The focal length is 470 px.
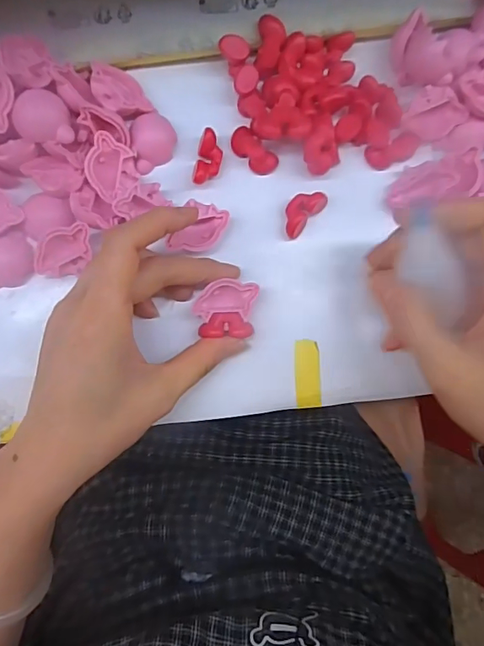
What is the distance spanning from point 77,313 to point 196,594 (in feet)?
0.812

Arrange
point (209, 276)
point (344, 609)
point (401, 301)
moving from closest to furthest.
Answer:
point (401, 301)
point (209, 276)
point (344, 609)

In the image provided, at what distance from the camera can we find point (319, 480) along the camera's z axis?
387 millimetres

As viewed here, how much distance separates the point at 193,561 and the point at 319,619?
107mm

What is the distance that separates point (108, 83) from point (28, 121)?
48 mm

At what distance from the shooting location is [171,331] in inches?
10.94

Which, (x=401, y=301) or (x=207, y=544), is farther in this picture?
(x=207, y=544)

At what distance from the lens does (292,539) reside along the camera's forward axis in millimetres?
371

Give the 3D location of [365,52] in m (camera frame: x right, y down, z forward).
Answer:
(0.077, -0.168, 0.294)

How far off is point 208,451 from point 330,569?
0.442 feet

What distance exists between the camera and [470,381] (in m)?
0.221

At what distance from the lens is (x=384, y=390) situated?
0.287 m

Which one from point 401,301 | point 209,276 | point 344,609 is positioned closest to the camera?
point 401,301

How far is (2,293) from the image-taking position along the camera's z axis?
0.271m

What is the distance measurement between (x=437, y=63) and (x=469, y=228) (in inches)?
4.33

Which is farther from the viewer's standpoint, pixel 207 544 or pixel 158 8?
pixel 207 544

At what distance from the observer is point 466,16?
0.921 feet

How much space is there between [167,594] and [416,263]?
0.301 meters

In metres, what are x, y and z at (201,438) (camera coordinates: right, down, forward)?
(-0.034, 0.098, 0.399)

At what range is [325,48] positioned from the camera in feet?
0.930

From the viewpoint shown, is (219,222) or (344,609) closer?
(219,222)

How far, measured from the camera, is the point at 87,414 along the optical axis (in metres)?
0.224

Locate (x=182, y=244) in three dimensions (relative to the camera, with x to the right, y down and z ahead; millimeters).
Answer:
(-33, -44, 266)
